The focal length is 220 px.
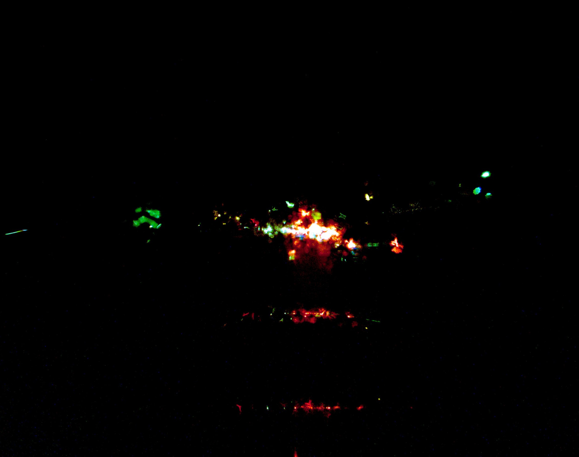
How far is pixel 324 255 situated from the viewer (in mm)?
11772

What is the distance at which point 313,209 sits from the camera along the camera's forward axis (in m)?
73.3

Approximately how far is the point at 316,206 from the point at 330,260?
64054mm

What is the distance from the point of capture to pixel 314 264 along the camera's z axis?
29.3 feet

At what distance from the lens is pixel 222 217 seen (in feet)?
235

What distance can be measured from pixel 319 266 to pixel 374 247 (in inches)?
97.4

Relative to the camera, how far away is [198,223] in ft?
170

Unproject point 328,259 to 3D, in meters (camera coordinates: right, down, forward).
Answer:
(1.67, 1.53, 10.52)

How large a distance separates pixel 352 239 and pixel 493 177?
39.9 ft

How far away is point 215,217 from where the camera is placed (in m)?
66.4

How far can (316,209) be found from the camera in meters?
73.2

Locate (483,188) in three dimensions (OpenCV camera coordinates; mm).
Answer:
(11739, -2361, 13405)

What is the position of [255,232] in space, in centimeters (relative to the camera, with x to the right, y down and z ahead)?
(-762, 112, 4297)

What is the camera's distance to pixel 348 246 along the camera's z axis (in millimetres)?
6901

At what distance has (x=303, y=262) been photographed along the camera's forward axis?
9411 millimetres
